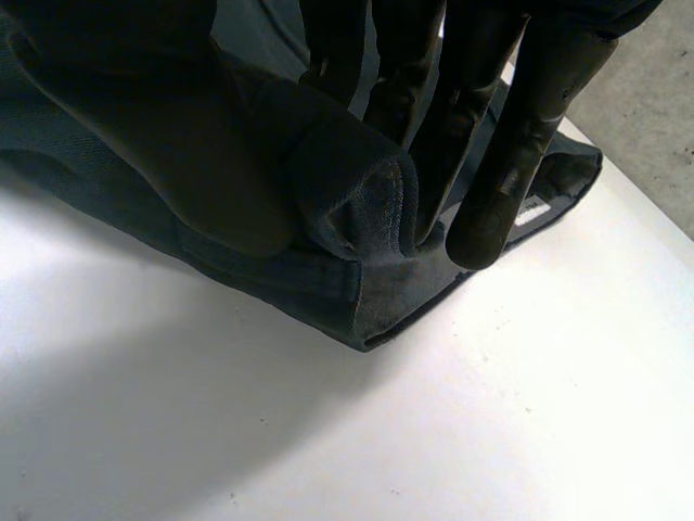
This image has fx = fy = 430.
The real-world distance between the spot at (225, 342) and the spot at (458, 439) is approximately 4.0 inches.
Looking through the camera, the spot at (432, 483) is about 6.2 inches away.
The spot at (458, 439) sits 6.8 inches from the camera.
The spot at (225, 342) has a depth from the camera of 6.1 inches.
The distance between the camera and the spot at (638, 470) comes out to 8.2 inches.
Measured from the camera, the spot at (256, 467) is 5.3 inches away.
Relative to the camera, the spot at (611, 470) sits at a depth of 7.9 inches.
